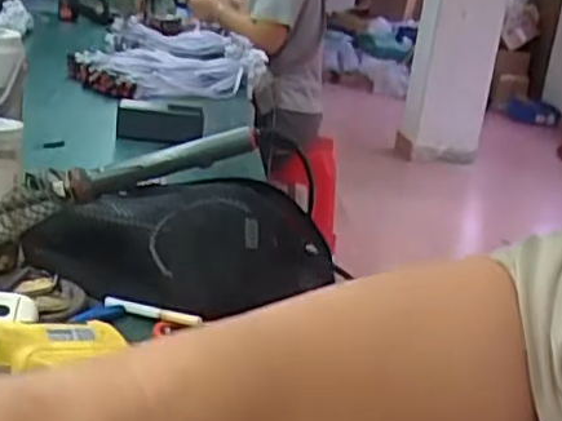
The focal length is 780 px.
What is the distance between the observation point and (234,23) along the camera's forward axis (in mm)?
2228

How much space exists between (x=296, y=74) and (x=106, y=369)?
188.2 cm

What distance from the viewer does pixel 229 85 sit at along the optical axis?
1567 millimetres

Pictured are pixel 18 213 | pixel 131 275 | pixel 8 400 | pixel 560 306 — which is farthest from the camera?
pixel 131 275

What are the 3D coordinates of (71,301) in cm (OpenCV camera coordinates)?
(-15.7, 6.8, 57.8)

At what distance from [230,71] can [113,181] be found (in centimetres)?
109.6

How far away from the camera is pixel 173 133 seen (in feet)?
3.649

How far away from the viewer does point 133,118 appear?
1.100m

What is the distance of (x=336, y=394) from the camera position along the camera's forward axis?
1.011 ft

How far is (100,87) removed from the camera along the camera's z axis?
1388 mm

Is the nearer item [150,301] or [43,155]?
[150,301]

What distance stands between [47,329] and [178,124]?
0.681 metres

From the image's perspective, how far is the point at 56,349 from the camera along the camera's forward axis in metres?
0.444

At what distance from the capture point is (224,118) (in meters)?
1.558

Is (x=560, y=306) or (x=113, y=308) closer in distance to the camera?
(x=560, y=306)

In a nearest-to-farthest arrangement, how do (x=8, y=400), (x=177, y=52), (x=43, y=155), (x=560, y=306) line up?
(x=8, y=400) → (x=560, y=306) → (x=43, y=155) → (x=177, y=52)

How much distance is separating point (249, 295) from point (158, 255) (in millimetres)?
80

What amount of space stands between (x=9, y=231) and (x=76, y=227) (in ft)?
0.331

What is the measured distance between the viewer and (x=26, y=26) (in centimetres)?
196.5

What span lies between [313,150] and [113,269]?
5.482 feet

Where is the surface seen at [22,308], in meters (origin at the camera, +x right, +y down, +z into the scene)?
(-0.179, 0.068, 0.531)

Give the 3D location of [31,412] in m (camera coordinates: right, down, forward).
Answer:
(-0.070, 0.057, 0.215)

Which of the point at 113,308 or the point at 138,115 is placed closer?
the point at 113,308
